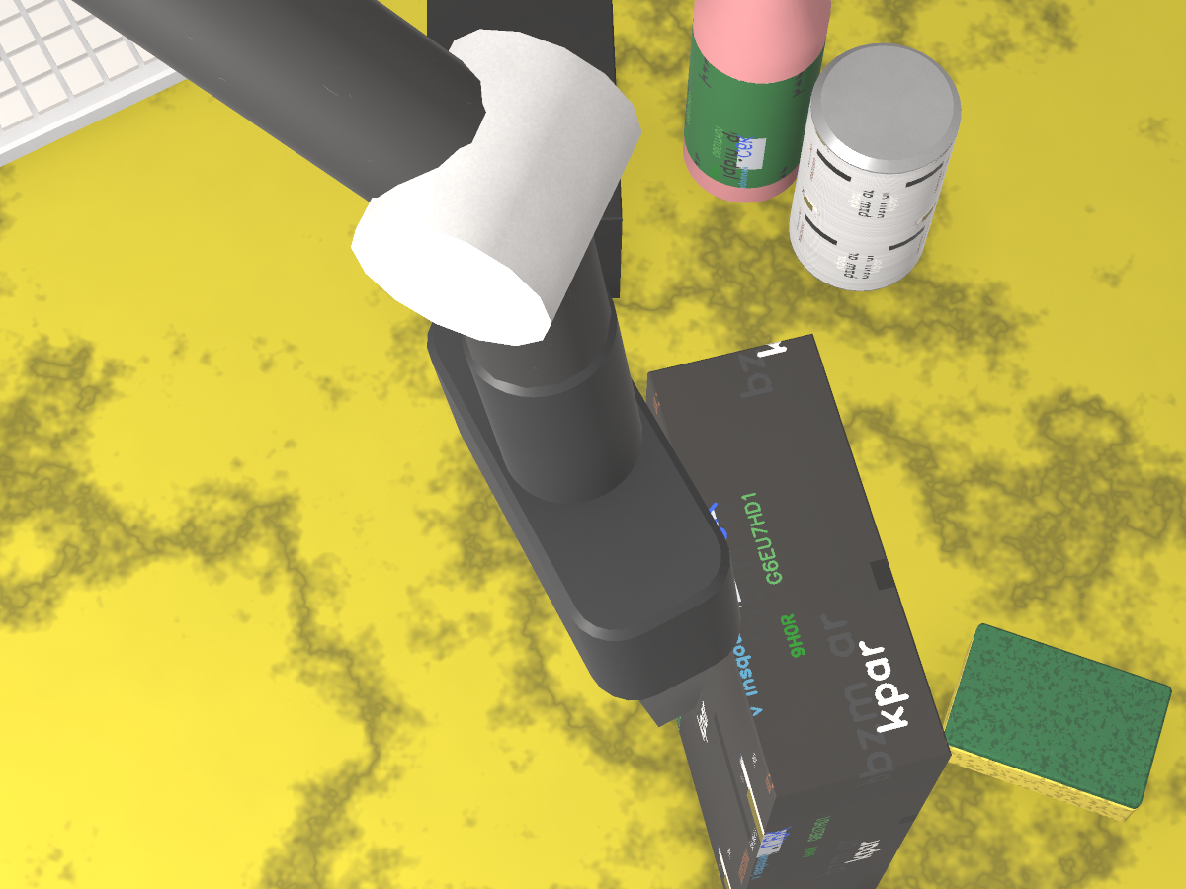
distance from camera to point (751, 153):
42.3 in
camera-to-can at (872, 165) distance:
38.9 in
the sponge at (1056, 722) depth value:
38.8 in
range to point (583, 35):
41.8 in
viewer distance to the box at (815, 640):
31.4 in
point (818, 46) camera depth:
39.9 in
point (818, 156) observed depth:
39.7 in
